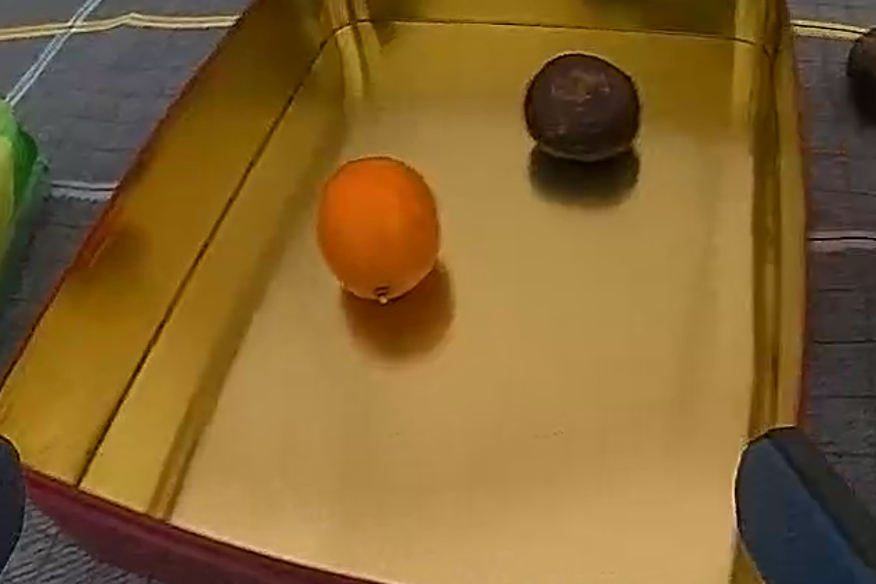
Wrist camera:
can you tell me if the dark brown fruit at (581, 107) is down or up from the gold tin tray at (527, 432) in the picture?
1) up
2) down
1) up
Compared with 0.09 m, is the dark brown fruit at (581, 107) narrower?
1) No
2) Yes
2) Yes
